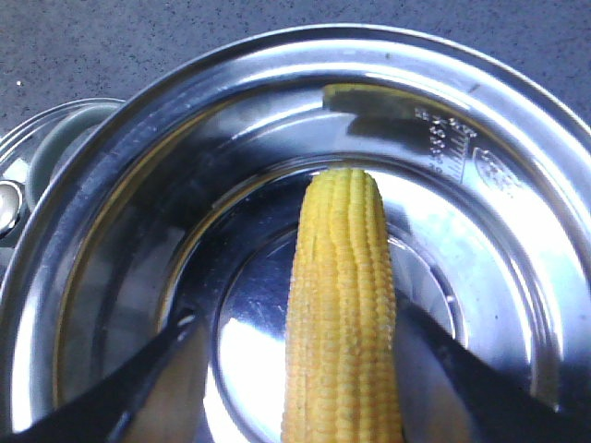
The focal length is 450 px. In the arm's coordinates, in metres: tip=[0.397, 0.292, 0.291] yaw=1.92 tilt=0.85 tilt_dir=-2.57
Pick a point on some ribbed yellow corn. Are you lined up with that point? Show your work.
Ribbed yellow corn: at (342, 392)
Spot straight below the gripper: (320, 349)
Gap right in the image: about 0.006 m
Gap up in the image: about -0.012 m
Image right, in the arm's axes = (cos(yaw), sin(yaw)) = (cos(1.92), sin(1.92)) = (-0.342, 0.940)
Image up, in the arm's axes = (-sin(yaw), cos(yaw)) = (-0.940, -0.342)
Move = gap right * image right + gap up * image up = 0.006 * (-0.342, 0.940) + (-0.012) * (-0.940, -0.342) = (0.009, 0.010) m
New position = tip + move = (0.397, 0.292) + (0.009, 0.010) = (0.406, 0.302) m
Length of the move = sqrt(0.009^2 + 0.010^2) = 0.013 m
Lined up (within 0.02 m)? 0.013 < 0.02, so yes
